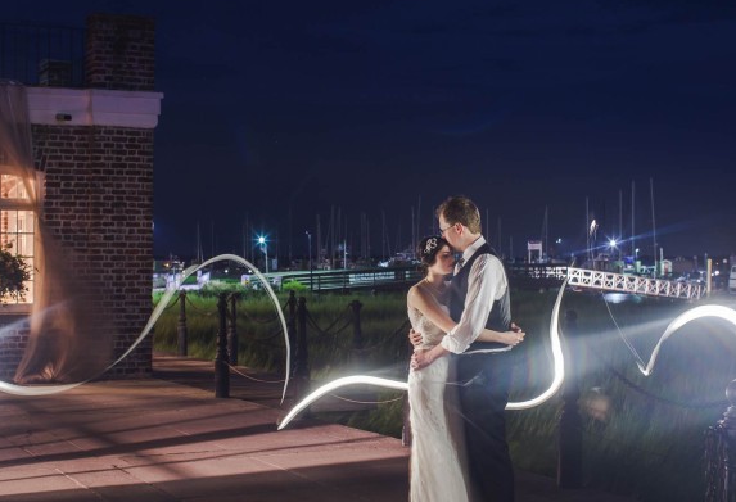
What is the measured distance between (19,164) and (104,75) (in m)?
1.83

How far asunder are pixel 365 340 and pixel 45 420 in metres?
11.0

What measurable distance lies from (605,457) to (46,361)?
10218 mm

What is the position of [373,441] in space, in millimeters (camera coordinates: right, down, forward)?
(49, 1803, 12410)

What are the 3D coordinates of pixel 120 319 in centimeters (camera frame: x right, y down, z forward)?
(-365, 100, 1936)

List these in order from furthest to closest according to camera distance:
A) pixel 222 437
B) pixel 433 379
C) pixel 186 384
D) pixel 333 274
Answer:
pixel 333 274 → pixel 186 384 → pixel 222 437 → pixel 433 379

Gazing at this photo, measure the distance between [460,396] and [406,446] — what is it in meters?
4.50

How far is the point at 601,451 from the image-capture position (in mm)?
11009

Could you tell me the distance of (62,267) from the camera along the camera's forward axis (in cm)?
1893

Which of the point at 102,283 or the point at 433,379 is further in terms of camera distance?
the point at 102,283

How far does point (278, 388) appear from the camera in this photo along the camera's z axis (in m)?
18.0

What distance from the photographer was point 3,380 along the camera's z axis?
18.7 m

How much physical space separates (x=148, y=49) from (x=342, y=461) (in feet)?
32.9

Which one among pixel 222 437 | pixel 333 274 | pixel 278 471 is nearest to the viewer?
pixel 278 471

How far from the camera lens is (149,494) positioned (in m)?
9.70

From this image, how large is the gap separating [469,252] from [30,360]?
12476mm

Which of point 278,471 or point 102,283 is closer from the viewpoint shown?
point 278,471

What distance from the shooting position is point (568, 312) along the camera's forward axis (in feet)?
34.4

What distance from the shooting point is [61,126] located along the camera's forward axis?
62.4 feet

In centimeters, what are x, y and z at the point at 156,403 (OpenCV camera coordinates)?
(-256, 185, 1587)

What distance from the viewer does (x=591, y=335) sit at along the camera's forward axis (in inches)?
842

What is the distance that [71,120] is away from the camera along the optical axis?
19.0m

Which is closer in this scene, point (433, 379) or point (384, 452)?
point (433, 379)
